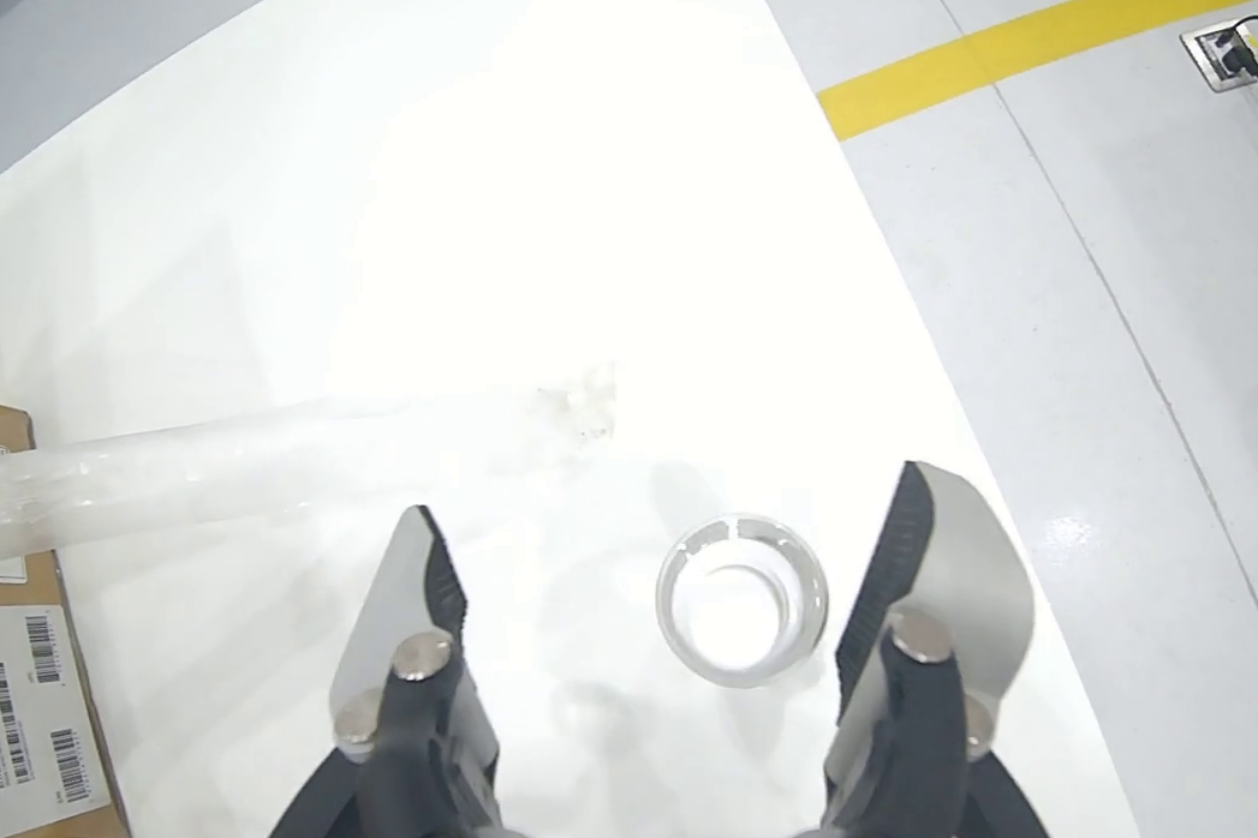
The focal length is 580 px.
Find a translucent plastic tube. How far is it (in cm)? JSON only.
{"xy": [316, 453], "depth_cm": 26.0}
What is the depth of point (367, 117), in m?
0.272
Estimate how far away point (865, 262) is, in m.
0.233
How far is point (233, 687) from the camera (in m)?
0.255
